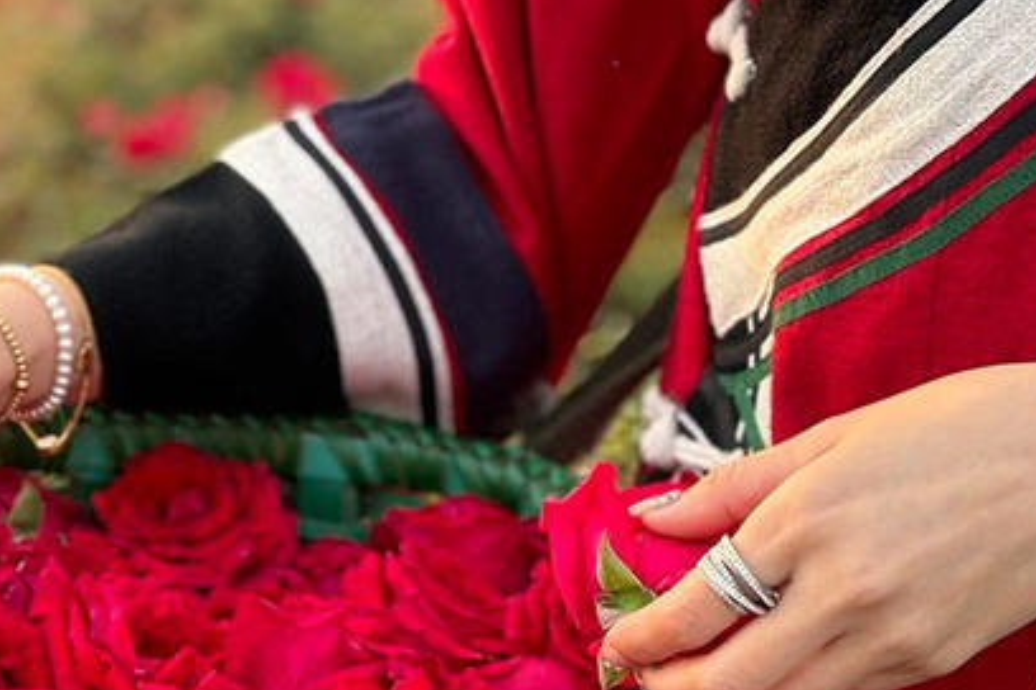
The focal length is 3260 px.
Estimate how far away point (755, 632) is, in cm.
78.9
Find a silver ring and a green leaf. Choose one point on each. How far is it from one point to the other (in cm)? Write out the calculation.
Silver ring: pixel (737, 582), depth ≈ 78.7 cm
Green leaf: pixel (618, 587), depth ≈ 82.7 cm
Offset in the image plane ≈ 2.7 cm
Depth offset = 82.7 - 78.7 = 4.0 cm
Total distance = sqrt(offset in the image plane^2 + depth offset^2) = sqrt(2.7^2 + 4.0^2) = 4.8 cm
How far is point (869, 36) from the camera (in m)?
0.87
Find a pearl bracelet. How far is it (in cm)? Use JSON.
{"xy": [59, 328], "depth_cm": 98.9}
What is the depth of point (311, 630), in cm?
91.4
